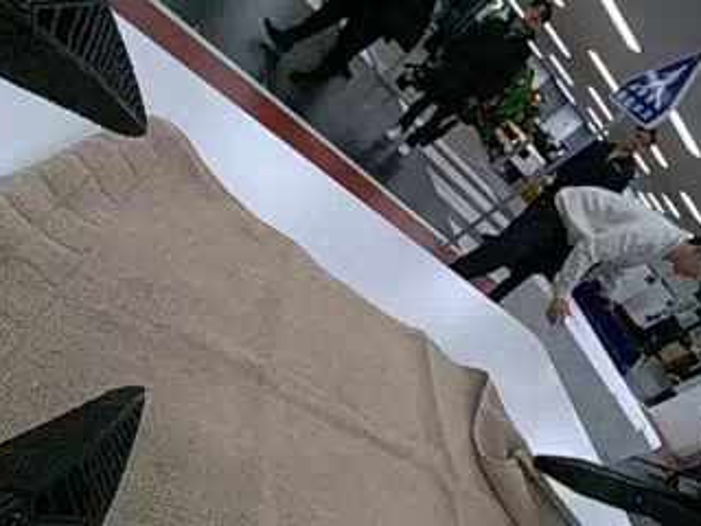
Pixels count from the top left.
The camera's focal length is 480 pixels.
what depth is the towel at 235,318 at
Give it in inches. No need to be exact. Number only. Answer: 14
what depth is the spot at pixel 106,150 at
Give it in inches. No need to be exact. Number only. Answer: 14
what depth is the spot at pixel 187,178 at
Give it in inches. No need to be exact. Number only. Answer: 16
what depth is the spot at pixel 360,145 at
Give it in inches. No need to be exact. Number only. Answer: 149
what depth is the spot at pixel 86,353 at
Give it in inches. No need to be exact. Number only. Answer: 10
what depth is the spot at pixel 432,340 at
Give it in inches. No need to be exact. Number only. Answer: 22
